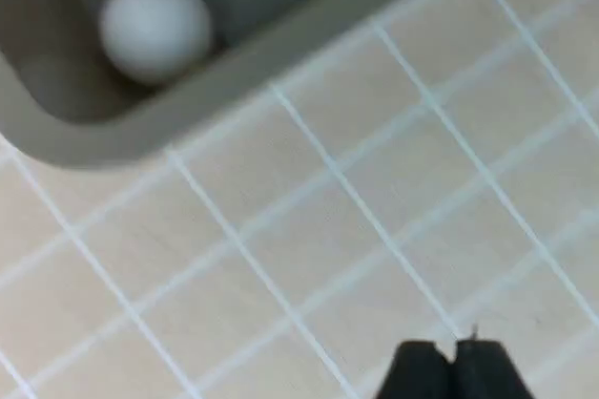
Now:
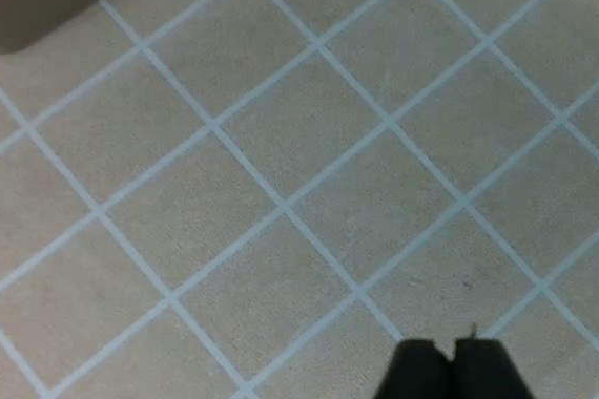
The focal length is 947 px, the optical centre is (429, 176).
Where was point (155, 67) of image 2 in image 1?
[287, 112]
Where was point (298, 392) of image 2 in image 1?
out of view
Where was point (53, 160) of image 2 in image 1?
[196, 187]
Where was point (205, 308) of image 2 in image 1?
[321, 325]
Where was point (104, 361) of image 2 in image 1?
[239, 365]
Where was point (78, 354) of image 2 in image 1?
[218, 358]
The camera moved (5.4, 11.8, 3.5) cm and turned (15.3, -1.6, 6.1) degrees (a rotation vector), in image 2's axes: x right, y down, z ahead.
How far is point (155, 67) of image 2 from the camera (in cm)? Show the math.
Match in image 1: (287, 112)
Lens distortion: small
With the camera's turn undone = (287, 112) rotated by (-15.3, 1.6, -6.1) degrees = (319, 381)
Disparity in y = 381 - 67 = 314 px
Pixels from centre = 381 - 176 = 205 px
Depth = (focal length * move down - pixels from centre * move ahead) / disparity = (947 * 11.8 - 205 * 3.5) / 314 = (11174.6 - 717.5) / 314 = 10457.1 / 314 = 33.3 cm
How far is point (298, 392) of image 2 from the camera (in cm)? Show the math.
Match in image 1: out of view, so can't triangulate
Estimated depth ≈ 30.7 cm
